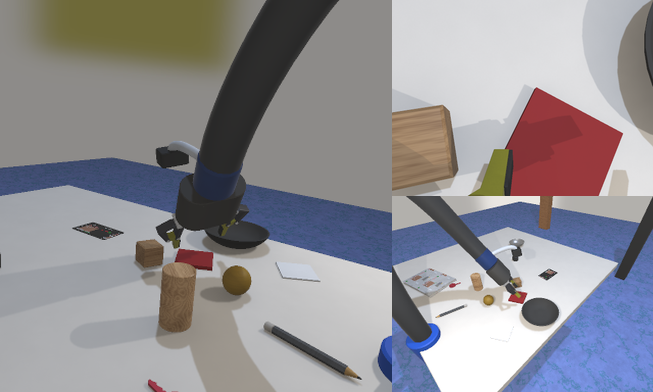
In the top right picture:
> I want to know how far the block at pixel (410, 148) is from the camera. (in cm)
11.6 centimeters
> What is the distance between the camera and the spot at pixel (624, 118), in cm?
16.9 centimeters
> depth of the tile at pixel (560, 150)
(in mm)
153 millimeters
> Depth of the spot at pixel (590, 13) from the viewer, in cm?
17.6 centimeters
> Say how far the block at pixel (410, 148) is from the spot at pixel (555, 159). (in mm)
77 millimeters
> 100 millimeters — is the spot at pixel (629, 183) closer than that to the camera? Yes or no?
no
